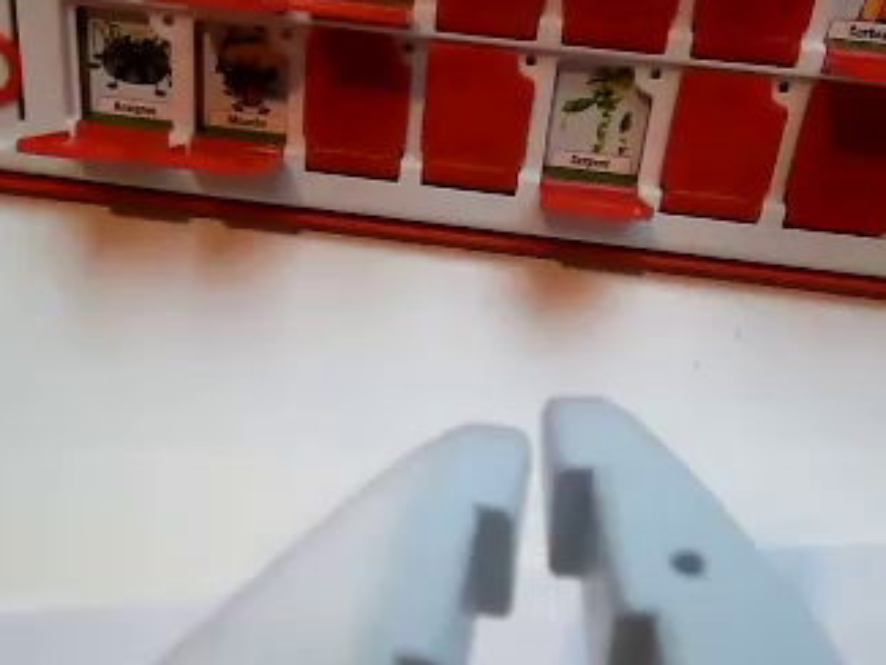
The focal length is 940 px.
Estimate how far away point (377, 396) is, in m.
0.246
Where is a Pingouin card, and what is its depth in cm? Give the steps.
Position in the image: (121, 47)
Edge pixels: (125, 14), (125, 121)
Size in the image = 121 - 14 = 107 px
Physical size ~ 2.8 cm
Distance from the camera = focal length * physical size / size in the image = 940 * 2.8 / 107 = 24.6 cm
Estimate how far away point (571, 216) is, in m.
0.251
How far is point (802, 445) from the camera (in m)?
0.239
